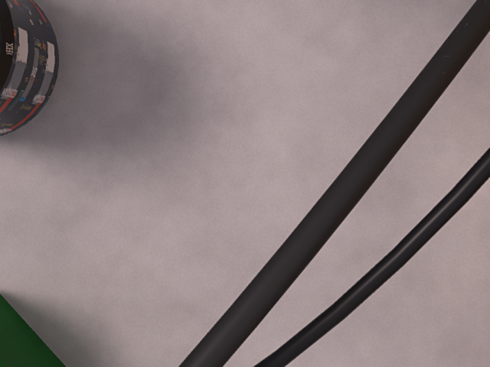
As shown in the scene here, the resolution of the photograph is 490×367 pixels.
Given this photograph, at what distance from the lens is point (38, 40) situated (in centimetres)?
41.5

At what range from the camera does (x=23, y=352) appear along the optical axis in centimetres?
43.7

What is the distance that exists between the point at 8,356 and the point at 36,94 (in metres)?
0.128

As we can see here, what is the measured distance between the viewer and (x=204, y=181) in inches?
18.45

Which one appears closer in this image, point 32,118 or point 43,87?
point 43,87

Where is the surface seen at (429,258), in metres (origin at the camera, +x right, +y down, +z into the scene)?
(0.099, 0.040, 0.471)

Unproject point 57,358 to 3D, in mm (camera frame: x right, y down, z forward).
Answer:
(-101, 95, 470)

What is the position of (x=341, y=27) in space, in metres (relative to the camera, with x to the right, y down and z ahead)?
(0.051, -0.083, 0.465)

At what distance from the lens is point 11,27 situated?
1.212 feet

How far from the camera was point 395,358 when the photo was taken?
0.473 metres

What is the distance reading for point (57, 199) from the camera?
46.9 cm

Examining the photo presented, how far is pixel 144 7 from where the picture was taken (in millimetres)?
464

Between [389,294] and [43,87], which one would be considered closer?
[43,87]

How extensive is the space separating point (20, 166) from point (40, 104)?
0.039 metres

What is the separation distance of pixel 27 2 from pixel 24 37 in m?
0.042

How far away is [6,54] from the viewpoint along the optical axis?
0.369 metres

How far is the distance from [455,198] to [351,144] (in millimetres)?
214

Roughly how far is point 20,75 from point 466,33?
19.8 cm

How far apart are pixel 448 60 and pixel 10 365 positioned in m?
0.250

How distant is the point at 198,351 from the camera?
265 millimetres
